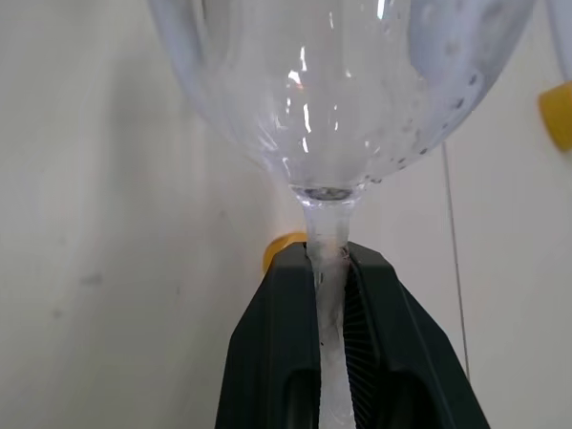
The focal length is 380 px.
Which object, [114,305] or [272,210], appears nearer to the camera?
[114,305]

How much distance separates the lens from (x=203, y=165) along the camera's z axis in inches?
6.35

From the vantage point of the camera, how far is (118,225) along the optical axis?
13.4cm

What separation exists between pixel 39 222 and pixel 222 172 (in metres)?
0.072

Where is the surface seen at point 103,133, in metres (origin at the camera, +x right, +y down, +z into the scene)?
(-0.068, -0.030, 0.139)

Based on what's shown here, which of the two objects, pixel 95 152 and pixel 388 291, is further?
pixel 95 152

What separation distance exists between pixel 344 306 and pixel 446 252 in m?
0.207

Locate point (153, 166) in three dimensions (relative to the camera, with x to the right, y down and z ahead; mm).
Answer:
(-52, -19, 147)

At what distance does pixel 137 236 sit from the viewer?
137 millimetres

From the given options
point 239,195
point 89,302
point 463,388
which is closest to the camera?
point 463,388

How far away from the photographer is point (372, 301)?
0.069 m

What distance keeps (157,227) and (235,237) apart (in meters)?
0.034

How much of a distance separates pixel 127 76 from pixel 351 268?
4.82 inches

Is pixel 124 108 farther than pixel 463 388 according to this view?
Yes

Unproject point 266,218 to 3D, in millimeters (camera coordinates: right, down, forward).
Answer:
(-9, 2, 174)

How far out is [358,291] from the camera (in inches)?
2.91

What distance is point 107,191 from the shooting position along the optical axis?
134 mm

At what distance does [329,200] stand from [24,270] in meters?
0.096

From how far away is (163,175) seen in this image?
14.9 cm

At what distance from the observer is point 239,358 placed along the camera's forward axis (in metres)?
0.062

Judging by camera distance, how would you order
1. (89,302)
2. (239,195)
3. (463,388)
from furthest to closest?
(239,195) → (89,302) → (463,388)

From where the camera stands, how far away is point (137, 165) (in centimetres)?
14.4

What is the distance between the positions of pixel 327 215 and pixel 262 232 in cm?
8.7
